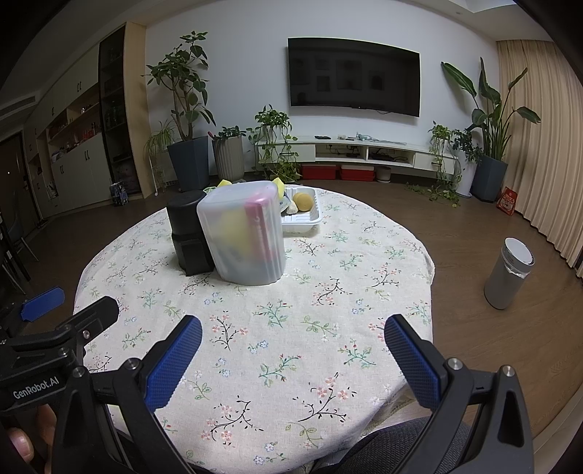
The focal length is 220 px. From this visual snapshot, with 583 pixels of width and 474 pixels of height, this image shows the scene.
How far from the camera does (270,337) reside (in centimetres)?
24.3

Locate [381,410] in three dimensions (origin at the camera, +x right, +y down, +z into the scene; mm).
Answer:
(92, 161, 174)

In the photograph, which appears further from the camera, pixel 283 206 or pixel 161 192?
pixel 161 192

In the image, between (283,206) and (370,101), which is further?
(370,101)

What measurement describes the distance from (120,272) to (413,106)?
2.559m

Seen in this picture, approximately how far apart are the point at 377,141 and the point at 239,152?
132.1cm

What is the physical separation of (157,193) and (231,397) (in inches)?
100.71

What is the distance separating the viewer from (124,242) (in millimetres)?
428

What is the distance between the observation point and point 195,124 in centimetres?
186.4

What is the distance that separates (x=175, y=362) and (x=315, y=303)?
224 millimetres

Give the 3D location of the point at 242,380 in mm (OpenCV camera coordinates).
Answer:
(-50, 129, 198)

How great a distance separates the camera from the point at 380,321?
252 millimetres

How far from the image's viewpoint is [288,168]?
185.3 cm

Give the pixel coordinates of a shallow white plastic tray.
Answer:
(302, 218)

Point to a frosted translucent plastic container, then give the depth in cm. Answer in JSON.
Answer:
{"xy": [242, 231], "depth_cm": 27.1}

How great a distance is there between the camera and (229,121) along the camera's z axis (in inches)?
74.95

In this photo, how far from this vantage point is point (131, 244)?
1.386 ft

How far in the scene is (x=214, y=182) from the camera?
7.144 feet

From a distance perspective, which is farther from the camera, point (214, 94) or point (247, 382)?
point (214, 94)
